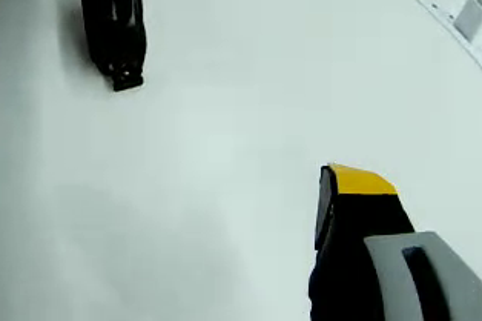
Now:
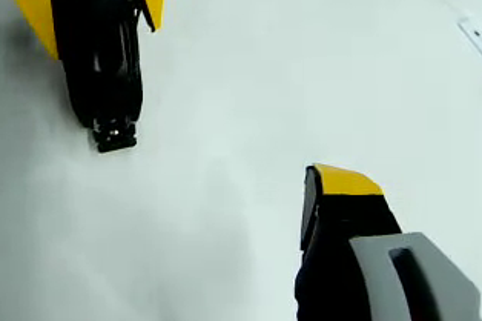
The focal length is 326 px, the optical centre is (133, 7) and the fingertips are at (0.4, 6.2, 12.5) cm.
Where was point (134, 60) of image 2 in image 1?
[140, 15]
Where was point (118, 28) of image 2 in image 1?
out of view
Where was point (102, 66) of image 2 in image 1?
[118, 15]
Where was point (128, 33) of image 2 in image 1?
out of view
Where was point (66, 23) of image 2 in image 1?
out of view
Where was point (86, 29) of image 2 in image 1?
out of view
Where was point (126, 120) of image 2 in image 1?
[134, 64]
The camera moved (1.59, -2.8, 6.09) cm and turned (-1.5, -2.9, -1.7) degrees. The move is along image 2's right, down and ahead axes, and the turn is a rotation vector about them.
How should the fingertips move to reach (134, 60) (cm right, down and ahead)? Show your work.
In image 1: (140, 15)
Lens distortion: small
Without the rotation = (140, 15) rotated by (1.5, 2.9, 1.7) degrees = (156, 7)
Shift in y = 7 - 60 = -53 px
Pixels from centre = 7 - 7 = 0 px
Depth = (focal length · move down - pixels from centre · move ahead) / shift = (326 · (-2.8) - 0 · 6.09) / (-53) = (-912.8 - 0) / (-53) = -912.8 / (-53) = 17.2 cm
Right of the camera = (x - centre x) · depth / focal length = (134 - 133) · 17.2 / 326 = 0.1 cm
Down from the camera = (y - centre y) · depth / focal length = (60 - 7) · 17.2 / 326 = 2.8 cm
From the fingertips = (right, down, depth) - fingertips = (0.1, 2.8, 17.2) - (0.4, 6.2, 12.5) = (-0.3, -3.4, 4.7) cm
Is that point where the fingertips would close? no
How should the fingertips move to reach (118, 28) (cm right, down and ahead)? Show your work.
In image 1: out of view, so can't triangulate
Depth by eye ≈ 17.4 cm
Right of the camera = (x - centre x) · depth / focal length = (118 - 133) · 17.4 / 326 = -0.8 cm
Down from the camera = (y - centre y) · depth / focal length = (28 - 7) · 17.4 / 326 = 1.1 cm
From the fingertips = (right, down, depth) - fingertips = (-0.8, 1.1, 17.4) - (0.4, 6.2, 12.5) = (-1.2, -5.1, 4.9) cm
Is that point where the fingertips would close? no
